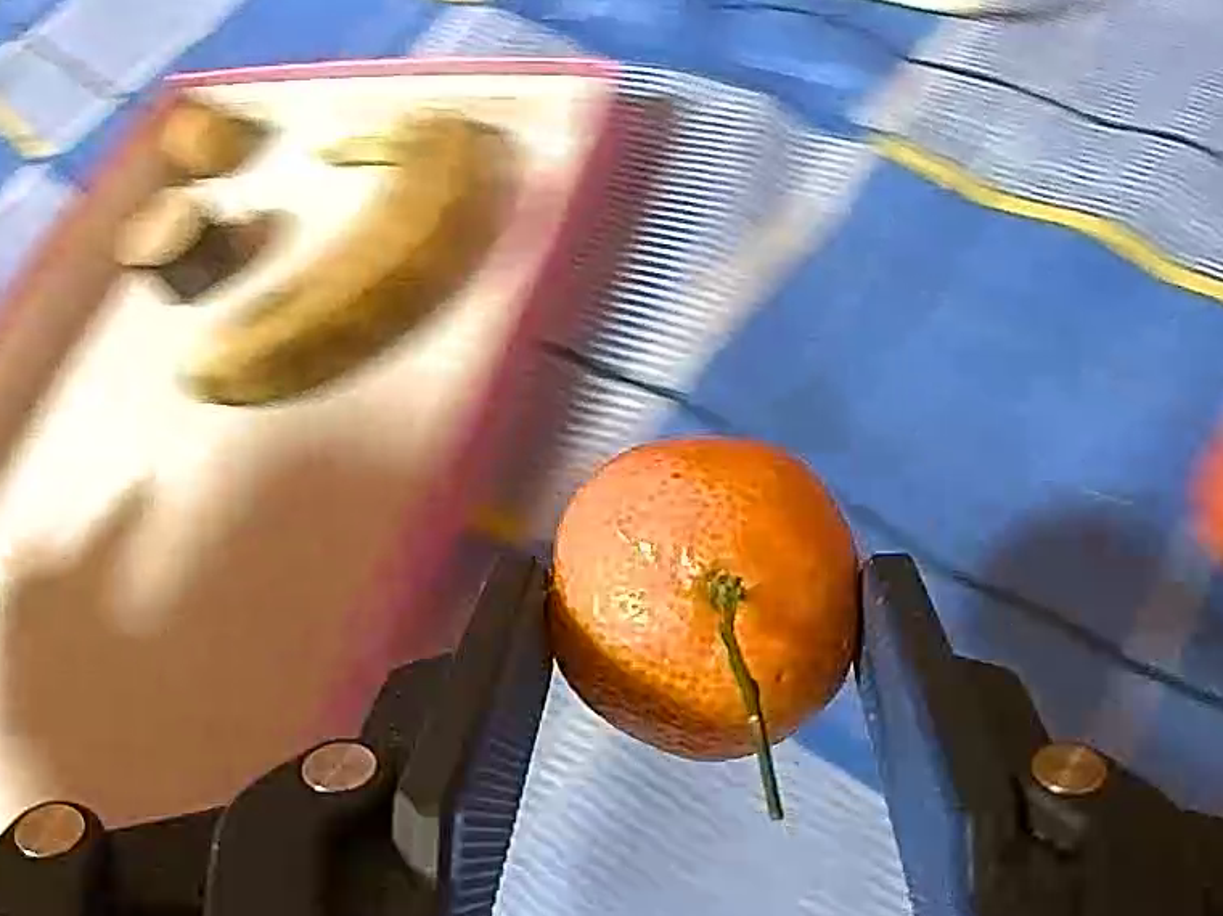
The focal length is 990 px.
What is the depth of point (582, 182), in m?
0.27
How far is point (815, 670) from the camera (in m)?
0.10
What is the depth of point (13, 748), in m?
0.20
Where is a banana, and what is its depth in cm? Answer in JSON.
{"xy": [404, 256], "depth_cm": 25.7}
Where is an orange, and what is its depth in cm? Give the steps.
Location: (662, 524)
Edges: (704, 437), (704, 757)
Span in the image = 757 − 437 = 320 px
True span ≈ 3.8 cm
Depth = focal length × true span / span in the image = 990 × 3.8 / 320 = 11.8 cm
